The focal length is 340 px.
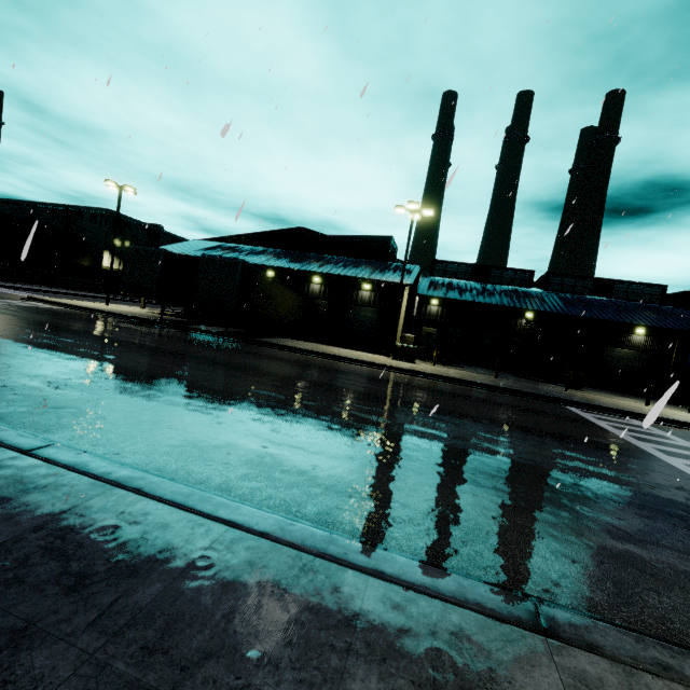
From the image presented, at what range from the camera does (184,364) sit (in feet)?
36.1

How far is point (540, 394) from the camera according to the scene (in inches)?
650

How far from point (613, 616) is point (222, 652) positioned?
3.36m

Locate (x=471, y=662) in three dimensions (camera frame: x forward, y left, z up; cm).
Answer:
(211, -78, -194)

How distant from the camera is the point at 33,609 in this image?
1.99m

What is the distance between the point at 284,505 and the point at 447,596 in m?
2.02

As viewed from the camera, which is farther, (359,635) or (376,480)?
(376,480)

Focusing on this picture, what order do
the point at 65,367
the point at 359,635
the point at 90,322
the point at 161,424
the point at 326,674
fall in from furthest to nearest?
the point at 90,322 > the point at 65,367 > the point at 161,424 > the point at 359,635 > the point at 326,674

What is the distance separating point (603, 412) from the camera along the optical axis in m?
15.5

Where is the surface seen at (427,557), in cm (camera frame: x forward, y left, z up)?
(345, -83, -213)

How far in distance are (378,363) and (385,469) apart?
43.0 feet

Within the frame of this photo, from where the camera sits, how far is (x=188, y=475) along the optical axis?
14.0 feet

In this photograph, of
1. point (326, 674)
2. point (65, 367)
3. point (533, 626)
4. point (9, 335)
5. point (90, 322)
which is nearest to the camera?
point (326, 674)

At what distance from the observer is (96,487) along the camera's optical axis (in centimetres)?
326

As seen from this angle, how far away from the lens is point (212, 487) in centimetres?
409

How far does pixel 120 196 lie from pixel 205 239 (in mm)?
9420

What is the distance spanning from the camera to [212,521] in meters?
3.05

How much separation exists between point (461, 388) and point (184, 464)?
45.1 ft

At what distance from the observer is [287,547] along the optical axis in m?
2.87

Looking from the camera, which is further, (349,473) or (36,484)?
(349,473)

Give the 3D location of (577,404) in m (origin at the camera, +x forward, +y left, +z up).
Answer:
(16.11, -10.85, -2.79)

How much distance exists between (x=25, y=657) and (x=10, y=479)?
2078 millimetres

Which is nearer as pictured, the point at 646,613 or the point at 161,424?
the point at 646,613
